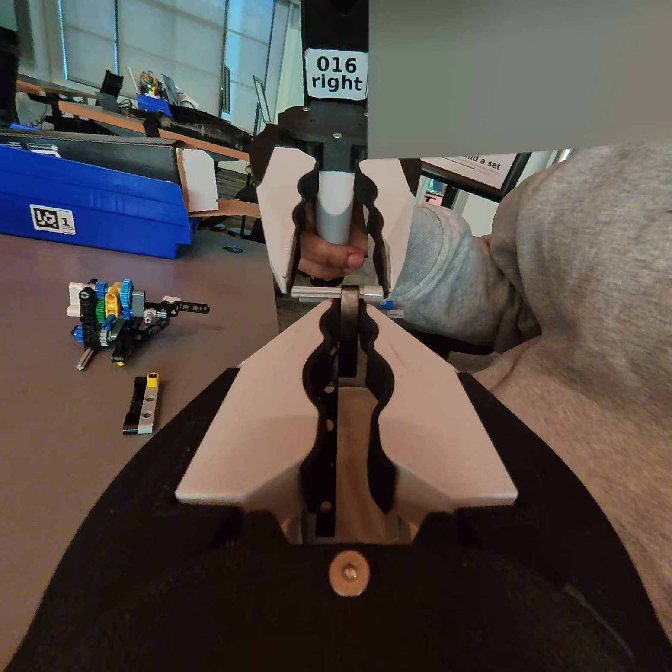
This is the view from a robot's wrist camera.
Please compare the spot at (549,317) and the spot at (527,320) and say which is nearer to the camera.
[A] the spot at (549,317) [B] the spot at (527,320)
[A]
Please compare the spot at (110,511) and the spot at (233,249) and say which is nearer to the camera.
[A] the spot at (110,511) [B] the spot at (233,249)
[A]
Please compare the spot at (180,331) and the spot at (14,199) and say which is nearer to the camera.
[A] the spot at (14,199) [B] the spot at (180,331)
[B]
how far is it the spot at (180,331) to the spot at (549,317)
[A] 453 mm [B] 635 mm [C] 323 mm [D] 231 mm
[C]
How far is it from the spot at (527,320) over to the spot at (14,199)?
[A] 578 mm [B] 408 mm
[A]
Give me the depth of the spot at (482,342).
[A] 377 mm [B] 79 mm [C] 173 mm [D] 822 mm
[A]
